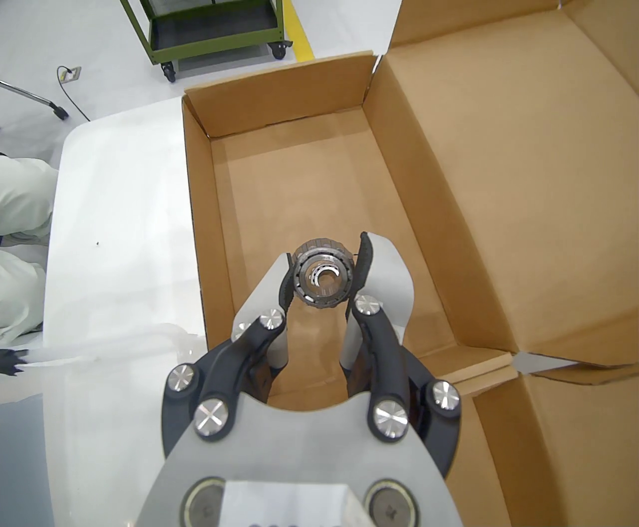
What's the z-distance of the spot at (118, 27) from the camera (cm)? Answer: 130
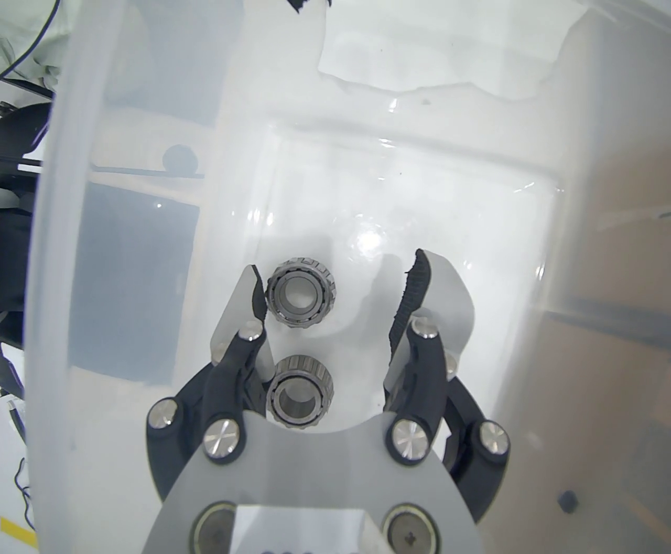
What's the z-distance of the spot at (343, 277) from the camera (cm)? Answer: 14
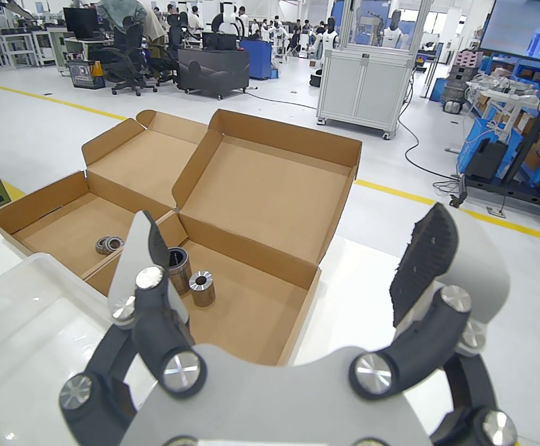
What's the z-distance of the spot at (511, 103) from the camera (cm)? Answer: 164
